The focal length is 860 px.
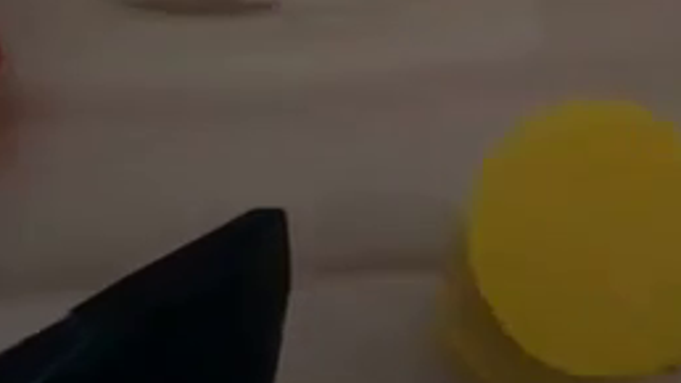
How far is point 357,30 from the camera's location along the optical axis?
0.162 meters

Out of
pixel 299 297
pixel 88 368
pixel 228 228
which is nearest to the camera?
pixel 88 368

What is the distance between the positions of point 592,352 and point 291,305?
2.85 inches

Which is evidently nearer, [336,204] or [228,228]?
[228,228]

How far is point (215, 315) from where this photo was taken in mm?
84

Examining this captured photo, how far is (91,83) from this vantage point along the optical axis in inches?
6.41

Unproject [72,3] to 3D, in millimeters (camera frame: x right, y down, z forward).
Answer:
(-50, -36, 167)

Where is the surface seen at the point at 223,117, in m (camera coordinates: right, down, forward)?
(-0.021, -0.014, 0.159)

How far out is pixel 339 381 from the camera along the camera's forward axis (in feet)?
0.481

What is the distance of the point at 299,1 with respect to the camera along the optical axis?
0.537 feet

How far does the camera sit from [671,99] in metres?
0.153

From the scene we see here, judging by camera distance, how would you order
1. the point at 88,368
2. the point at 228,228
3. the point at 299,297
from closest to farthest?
the point at 88,368 < the point at 228,228 < the point at 299,297

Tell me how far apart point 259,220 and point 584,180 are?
1.47 inches

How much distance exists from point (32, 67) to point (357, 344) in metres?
0.079

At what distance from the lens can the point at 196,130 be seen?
159 mm

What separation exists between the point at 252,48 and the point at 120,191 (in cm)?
3.5

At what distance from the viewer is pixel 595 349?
0.086m

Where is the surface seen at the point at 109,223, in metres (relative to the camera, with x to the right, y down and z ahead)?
(-0.039, 0.005, 0.156)

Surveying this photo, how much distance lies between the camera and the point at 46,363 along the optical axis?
0.070 m

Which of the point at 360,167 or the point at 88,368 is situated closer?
the point at 88,368

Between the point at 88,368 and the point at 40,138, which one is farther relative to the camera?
the point at 40,138

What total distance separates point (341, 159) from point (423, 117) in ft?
0.055

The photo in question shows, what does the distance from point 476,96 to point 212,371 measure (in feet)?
0.287
